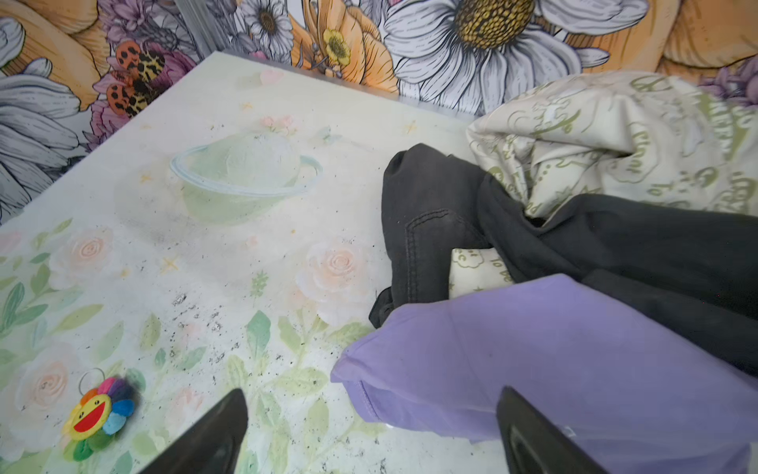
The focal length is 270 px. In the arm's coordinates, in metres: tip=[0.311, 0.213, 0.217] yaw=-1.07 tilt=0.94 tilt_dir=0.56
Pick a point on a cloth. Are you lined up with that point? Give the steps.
Cloth: at (533, 360)
Going straight down, the gripper lands at: (383, 398)
Offset right in the picture ≈ 0.104 m
Offset up in the picture ≈ 0.021 m
Picture right, in the arm's axes = (cos(yaw), sin(yaw)) = (cos(-1.07), sin(-1.07)) = (0.480, -0.877)
Picture up, in the arm's axes = (-sin(yaw), cos(yaw)) = (0.877, 0.480)
Move = offset right × picture right + offset up × picture up = 0.104 × (0.480, -0.877) + 0.021 × (0.877, 0.480) = (0.068, -0.081) m
Goal = tip + move = (0.311, 0.213) + (0.068, -0.081) = (0.379, 0.132) m
Distance to move = √(0.068² + (-0.081)²) = 0.106 m
Lined up (within 0.02 m)? 0.106 ≥ 0.02, so no
